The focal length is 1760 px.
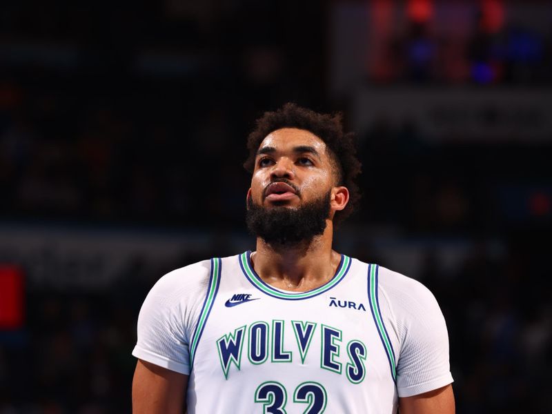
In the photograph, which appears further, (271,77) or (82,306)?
(271,77)

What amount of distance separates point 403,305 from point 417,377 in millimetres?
306

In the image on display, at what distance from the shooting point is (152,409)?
679cm

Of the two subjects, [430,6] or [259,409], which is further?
[430,6]

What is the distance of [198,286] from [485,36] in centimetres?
2406

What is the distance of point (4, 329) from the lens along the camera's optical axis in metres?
18.5

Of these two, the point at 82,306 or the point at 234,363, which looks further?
the point at 82,306

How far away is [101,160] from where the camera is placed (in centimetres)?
2478

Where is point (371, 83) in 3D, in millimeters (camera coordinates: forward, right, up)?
(29187, 1582, 2039)

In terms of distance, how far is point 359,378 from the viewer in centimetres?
665

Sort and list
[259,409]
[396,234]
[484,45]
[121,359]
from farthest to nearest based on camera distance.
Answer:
1. [484,45]
2. [396,234]
3. [121,359]
4. [259,409]

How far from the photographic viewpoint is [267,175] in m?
7.25

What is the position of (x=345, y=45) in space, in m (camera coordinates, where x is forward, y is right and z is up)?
(31.52, 1.24, 2.88)

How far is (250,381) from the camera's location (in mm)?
6605

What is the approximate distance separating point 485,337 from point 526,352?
0.49 m

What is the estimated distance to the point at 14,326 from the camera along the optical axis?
731 inches

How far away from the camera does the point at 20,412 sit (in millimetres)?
18891

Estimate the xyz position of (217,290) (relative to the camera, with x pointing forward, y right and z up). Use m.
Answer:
(7.06, -0.24, -0.33)

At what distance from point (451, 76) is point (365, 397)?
953 inches

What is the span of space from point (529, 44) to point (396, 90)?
322cm

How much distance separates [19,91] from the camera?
27922 mm

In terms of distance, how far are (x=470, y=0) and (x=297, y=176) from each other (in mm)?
24807

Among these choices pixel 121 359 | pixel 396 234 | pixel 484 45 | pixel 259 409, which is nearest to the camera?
pixel 259 409
